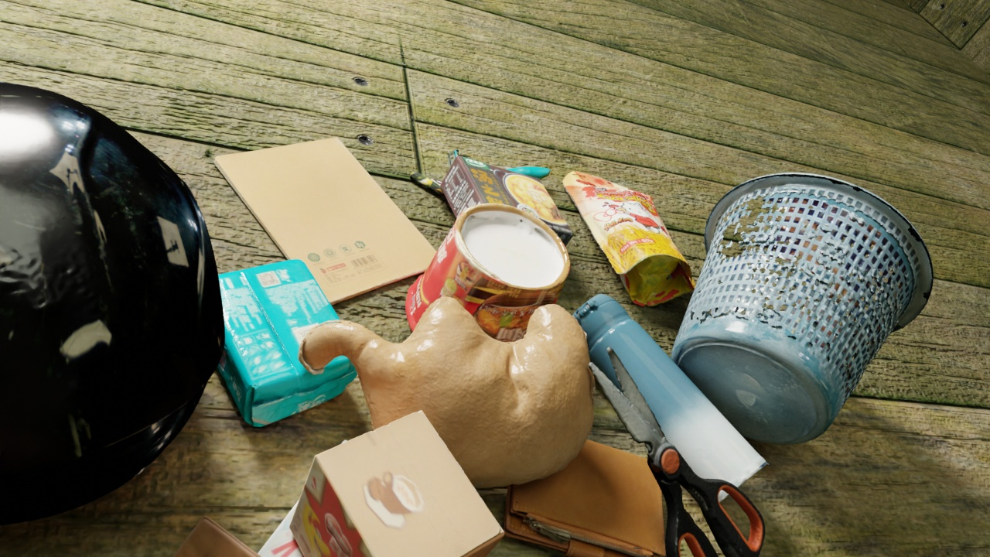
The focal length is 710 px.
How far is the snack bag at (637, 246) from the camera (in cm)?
85.0
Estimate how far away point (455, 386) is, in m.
0.485
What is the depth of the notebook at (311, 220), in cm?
71.3
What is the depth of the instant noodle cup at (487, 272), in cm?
65.0
